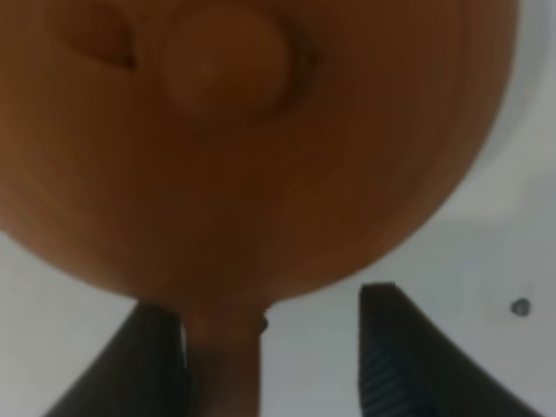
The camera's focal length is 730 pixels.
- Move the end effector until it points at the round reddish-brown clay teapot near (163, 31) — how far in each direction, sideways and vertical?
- left: 1.6 cm and up: 4.6 cm
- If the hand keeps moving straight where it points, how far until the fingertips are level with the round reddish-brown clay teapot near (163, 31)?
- 1.3 cm
